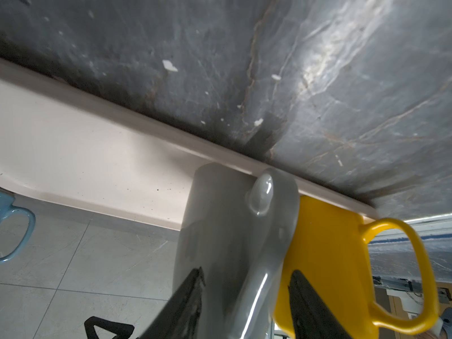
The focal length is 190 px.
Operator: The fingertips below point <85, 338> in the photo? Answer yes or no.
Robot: No.
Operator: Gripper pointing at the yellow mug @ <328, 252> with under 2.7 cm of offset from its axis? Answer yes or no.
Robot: no
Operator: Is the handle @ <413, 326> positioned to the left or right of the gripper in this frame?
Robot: Confirmed: right.
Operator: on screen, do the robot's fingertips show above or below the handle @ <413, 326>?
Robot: The robot's fingertips appear above the handle @ <413, 326> in the image.
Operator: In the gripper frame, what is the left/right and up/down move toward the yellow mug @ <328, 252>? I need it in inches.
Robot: The gripper should go 2.5 in right and 1.1 in down.
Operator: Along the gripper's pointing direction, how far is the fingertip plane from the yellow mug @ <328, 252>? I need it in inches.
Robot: I'd say 1.5 in.
